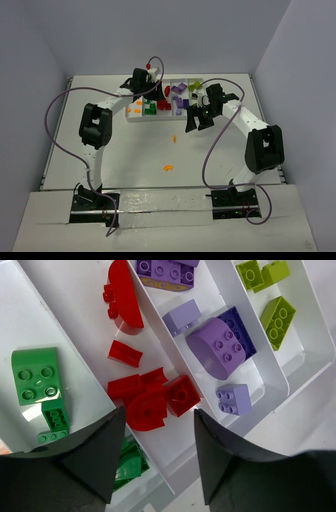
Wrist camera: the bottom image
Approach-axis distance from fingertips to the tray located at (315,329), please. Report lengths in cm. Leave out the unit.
15.9
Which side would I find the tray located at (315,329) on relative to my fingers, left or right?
right
